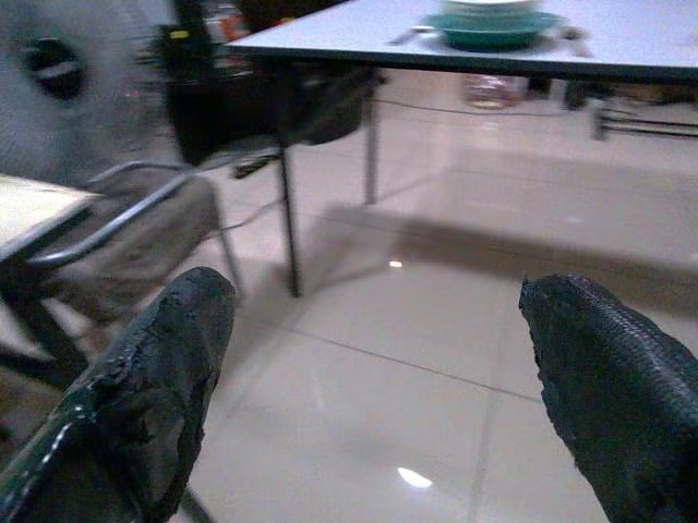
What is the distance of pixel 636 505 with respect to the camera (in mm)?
66

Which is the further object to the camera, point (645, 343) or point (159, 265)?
point (159, 265)

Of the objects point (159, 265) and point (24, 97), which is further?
point (159, 265)

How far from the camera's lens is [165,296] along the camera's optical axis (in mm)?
79

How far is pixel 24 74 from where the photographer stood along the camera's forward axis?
0.681 meters

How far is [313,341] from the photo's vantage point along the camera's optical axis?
103.8 centimetres

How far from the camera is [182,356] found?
0.073 meters

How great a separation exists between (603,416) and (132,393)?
7.3 cm

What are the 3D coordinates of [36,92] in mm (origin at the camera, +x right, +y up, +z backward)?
(-498, 266, -701)

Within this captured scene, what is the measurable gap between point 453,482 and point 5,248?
29.70 inches

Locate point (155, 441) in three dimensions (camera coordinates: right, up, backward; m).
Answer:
(-0.028, -0.027, -0.064)

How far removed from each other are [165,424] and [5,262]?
13.74 inches

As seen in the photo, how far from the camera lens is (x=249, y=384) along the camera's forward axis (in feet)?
3.144

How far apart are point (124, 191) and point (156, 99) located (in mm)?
195

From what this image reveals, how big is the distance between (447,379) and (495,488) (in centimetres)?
22.4

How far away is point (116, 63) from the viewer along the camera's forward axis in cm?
79.5

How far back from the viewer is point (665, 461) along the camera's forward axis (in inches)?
2.35

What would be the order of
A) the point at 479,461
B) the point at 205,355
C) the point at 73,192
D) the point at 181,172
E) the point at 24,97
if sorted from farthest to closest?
1. the point at 181,172
2. the point at 479,461
3. the point at 24,97
4. the point at 73,192
5. the point at 205,355

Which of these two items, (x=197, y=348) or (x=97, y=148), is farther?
(x=97, y=148)

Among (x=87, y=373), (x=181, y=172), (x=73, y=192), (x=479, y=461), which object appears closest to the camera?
(x=87, y=373)

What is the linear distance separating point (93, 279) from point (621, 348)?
0.851 metres

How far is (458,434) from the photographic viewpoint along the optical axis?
33.33 inches

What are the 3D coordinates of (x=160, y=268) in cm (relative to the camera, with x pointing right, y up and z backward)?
(-37.4, -2.0, -87.6)
